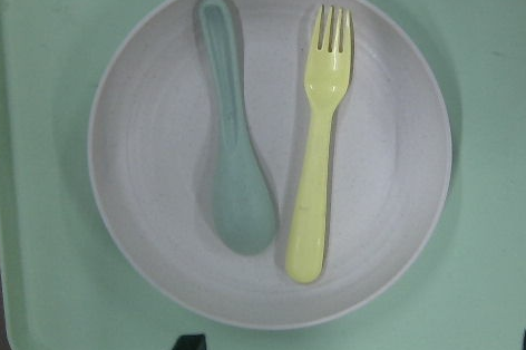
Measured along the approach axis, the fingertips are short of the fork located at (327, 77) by 0.11 meters.
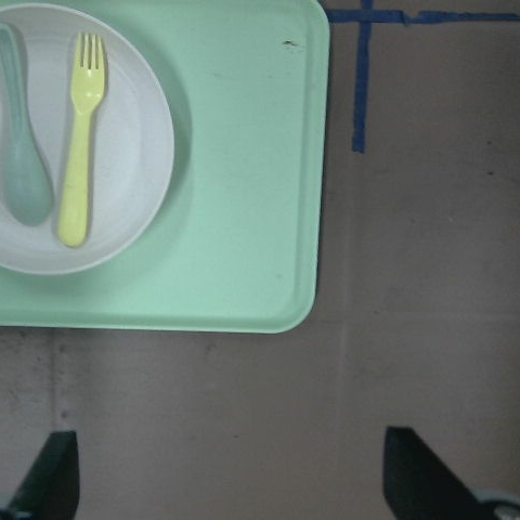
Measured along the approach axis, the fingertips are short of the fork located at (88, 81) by 0.24 meters.
